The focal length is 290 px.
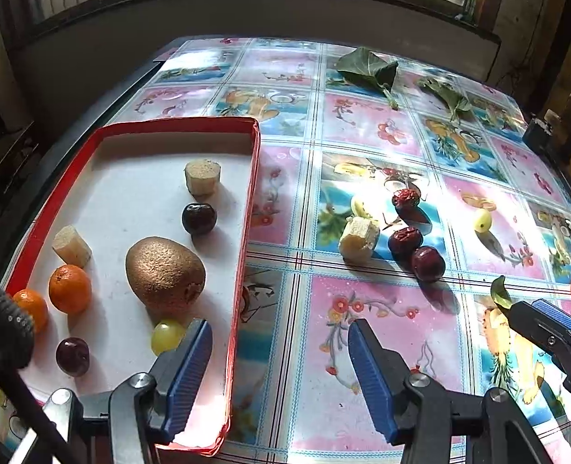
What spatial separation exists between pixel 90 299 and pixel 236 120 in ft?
0.729

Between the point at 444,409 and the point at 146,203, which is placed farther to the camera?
the point at 146,203

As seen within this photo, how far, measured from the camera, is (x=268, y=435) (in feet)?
0.475

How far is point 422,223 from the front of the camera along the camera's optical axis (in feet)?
0.827

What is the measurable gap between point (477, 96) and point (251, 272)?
0.582 meters

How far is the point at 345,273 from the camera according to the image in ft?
0.713

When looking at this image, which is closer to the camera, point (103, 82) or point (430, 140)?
point (430, 140)

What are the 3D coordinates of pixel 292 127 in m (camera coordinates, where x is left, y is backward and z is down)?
(-0.009, -0.330, -0.125)

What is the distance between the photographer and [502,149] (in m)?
0.363

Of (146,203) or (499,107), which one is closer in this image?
(146,203)

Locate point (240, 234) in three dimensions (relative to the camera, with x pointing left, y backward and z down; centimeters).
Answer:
(3.6, -23.1, 0.2)

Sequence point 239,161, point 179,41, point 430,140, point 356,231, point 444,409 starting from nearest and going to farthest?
point 444,409 → point 356,231 → point 239,161 → point 430,140 → point 179,41

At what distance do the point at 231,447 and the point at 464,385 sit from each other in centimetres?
17.0

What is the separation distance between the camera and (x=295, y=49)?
1.573 feet

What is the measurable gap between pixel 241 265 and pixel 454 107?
1.497 ft

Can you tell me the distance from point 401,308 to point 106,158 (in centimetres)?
34.1

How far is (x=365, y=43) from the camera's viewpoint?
1066 mm

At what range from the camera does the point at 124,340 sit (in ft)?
0.558

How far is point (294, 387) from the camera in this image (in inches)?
6.47

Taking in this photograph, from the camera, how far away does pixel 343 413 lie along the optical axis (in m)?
0.155

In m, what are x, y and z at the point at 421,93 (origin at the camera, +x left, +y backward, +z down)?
(-0.246, -0.439, -0.255)

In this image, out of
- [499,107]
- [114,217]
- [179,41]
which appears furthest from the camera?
[179,41]

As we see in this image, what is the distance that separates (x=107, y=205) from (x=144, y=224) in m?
0.057
